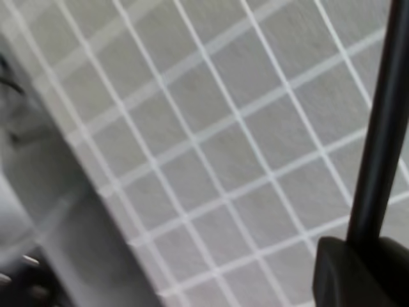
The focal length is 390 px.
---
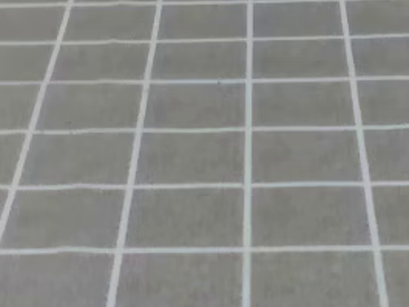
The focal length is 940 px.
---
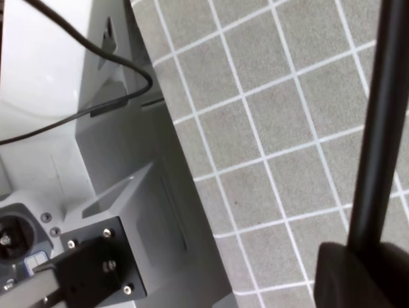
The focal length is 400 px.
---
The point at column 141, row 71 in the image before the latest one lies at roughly 46.7 cm from the camera.
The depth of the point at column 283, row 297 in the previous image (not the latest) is 33.4 cm.
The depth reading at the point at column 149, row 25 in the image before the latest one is 50.5 cm.
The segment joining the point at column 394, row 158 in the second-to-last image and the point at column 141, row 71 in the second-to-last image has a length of 13.6 cm.
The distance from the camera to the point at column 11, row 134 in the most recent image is 37.2 cm.
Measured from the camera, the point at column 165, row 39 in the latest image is 23.5 cm away.
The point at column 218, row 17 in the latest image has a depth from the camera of 22.2 cm.
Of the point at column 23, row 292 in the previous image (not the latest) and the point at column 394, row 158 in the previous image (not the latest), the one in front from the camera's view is the point at column 23, row 292 in the previous image (not the latest).
